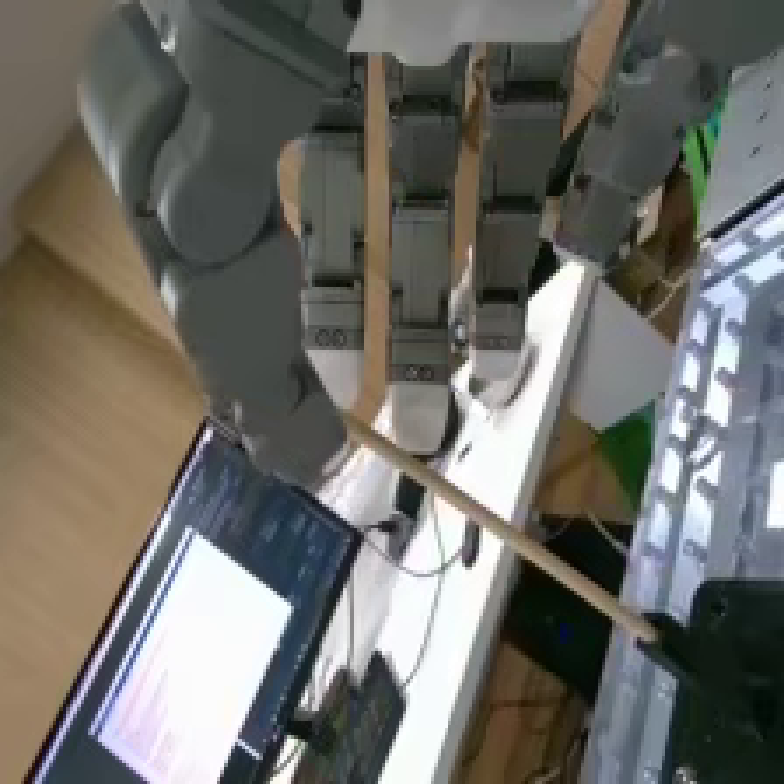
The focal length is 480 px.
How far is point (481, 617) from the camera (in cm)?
51.8
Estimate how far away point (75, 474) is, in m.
2.280
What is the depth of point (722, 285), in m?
0.286
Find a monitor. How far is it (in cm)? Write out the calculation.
Pixel: (201, 659)
Opposite edges: (117, 600), (301, 692)
Size in pixels = √((301 - 117)² + (692 - 600)²) = 206 px
True size ≈ 32.6 cm
Distance from the camera = focal length · true size / size in pixels = 480 · 32.6 / 206 = 76.0 cm
